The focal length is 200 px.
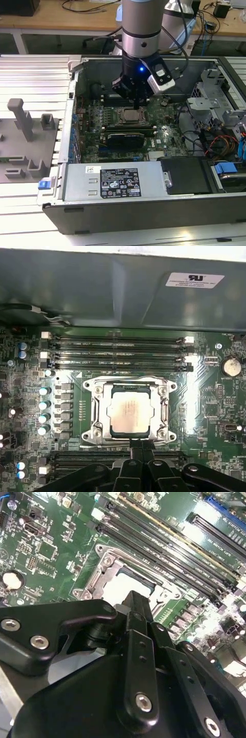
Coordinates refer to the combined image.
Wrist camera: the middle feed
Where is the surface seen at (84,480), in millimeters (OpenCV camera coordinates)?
(-18, 54, 97)

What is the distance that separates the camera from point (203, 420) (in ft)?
0.748

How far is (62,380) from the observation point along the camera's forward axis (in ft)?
0.740

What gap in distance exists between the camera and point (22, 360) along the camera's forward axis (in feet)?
0.741

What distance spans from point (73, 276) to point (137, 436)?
16.9cm

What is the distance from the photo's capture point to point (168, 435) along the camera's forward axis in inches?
8.82

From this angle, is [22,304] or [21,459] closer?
[22,304]

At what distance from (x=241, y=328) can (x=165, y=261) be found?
16.3 cm

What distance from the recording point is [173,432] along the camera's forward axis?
0.226 m

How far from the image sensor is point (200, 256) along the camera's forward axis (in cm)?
9.7

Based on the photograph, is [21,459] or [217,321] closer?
[217,321]

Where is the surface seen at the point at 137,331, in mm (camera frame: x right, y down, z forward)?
(17, -42, 229)

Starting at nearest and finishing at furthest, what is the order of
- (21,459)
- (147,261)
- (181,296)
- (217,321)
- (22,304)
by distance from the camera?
(147,261) < (181,296) < (22,304) < (217,321) < (21,459)

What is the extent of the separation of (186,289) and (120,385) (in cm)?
12.3

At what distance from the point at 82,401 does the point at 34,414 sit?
5.4cm

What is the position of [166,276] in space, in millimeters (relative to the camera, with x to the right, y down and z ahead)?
(25, -53, 116)

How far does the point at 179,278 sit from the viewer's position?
0.118 metres

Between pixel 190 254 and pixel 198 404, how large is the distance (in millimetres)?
172

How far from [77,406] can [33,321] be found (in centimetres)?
10.1

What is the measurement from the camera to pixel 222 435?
0.748 ft

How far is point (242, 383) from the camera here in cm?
23.1

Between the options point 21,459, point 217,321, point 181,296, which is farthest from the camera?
point 21,459

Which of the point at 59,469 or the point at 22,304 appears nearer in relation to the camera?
the point at 22,304
